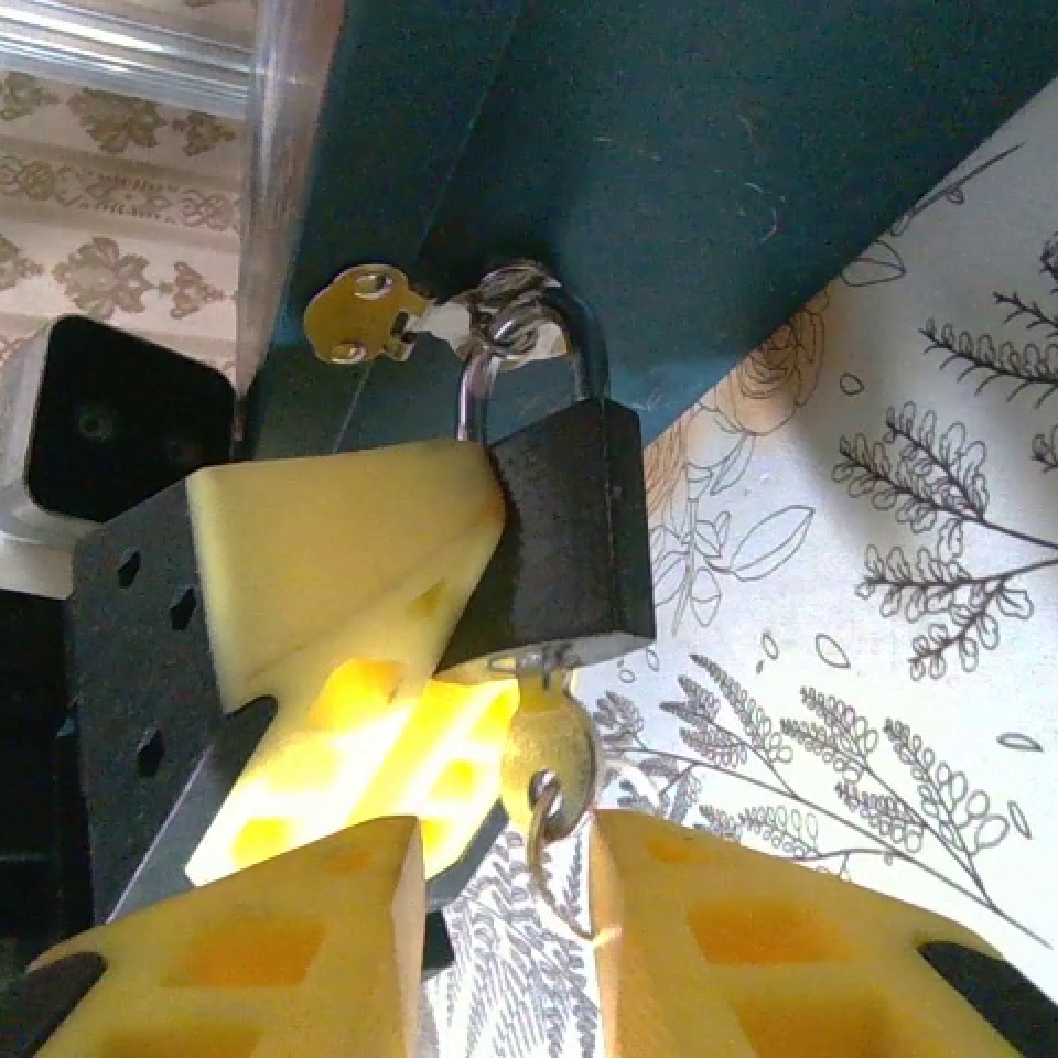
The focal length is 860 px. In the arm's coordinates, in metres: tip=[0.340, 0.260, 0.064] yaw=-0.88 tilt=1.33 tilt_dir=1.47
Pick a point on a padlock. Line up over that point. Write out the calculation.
Padlock: at (560, 600)
Spot straight below the gripper: (875, 842)
Error right in the image: about 0.010 m (as if seen from straight overhead; perspective puts the point's pixel left of the landing spot)
Error up in the image: about 0.027 m
Image right, in the arm's axes = (cos(yaw), sin(yaw)) = (cos(-0.88), sin(-0.88)) = (0.637, -0.771)
Image up, in the arm's axes = (-sin(yaw), cos(yaw)) = (0.771, 0.637)
Move = error right * image right + error up * image up = 0.010 * (0.637, -0.771) + 0.027 * (0.771, 0.637) = (0.027, 0.009) m
Goal = tip + move = (0.340, 0.260) + (0.027, 0.009) = (0.367, 0.269) m
Length of the move = sqrt(0.027^2 + 0.009^2) = 0.028 m
Already lined up (within 0.02 m)? 0.028 >= 0.02, so no
